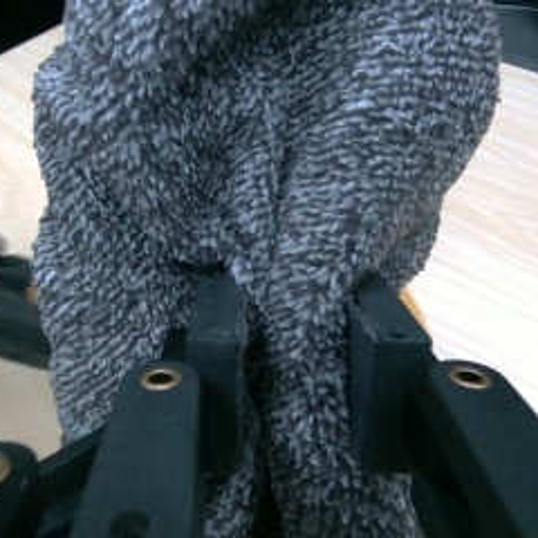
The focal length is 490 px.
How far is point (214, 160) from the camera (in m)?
0.087
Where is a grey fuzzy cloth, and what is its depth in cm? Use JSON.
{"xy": [274, 146], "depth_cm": 8.7}
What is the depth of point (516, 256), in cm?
28.4
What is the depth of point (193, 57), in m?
0.078
